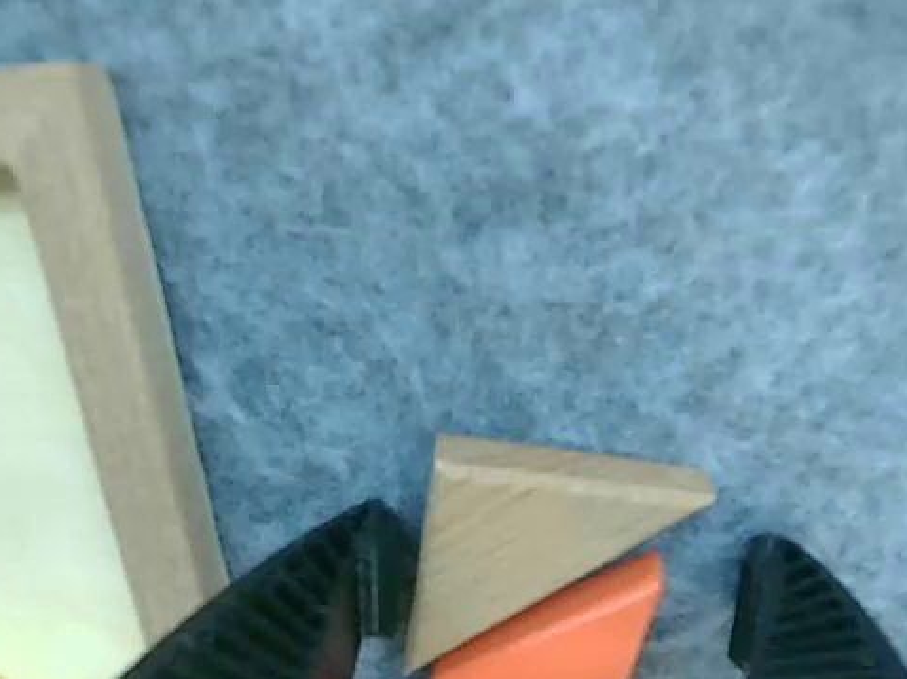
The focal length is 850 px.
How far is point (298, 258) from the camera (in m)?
0.104
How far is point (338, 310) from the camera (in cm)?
10.6
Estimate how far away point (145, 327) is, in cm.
10.3
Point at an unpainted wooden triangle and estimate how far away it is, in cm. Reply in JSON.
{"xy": [536, 524], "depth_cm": 10.4}
